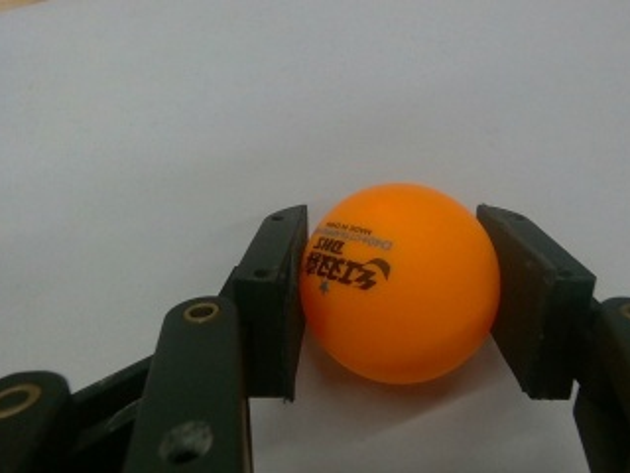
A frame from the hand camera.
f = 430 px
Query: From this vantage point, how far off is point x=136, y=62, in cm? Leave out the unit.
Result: 16.0
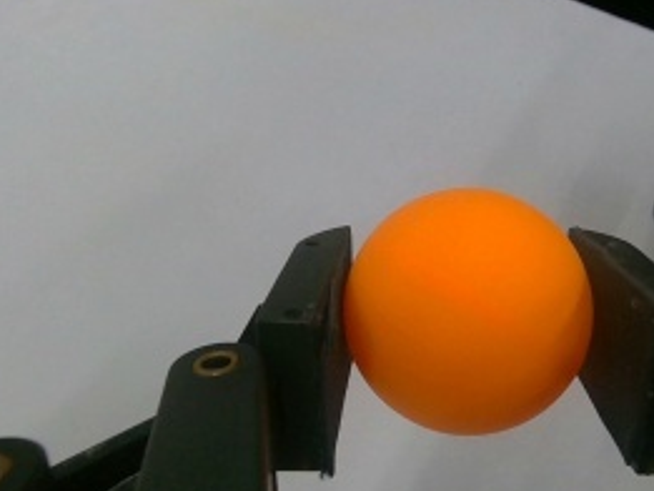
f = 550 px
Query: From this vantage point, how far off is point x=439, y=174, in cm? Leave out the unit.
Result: 25.8
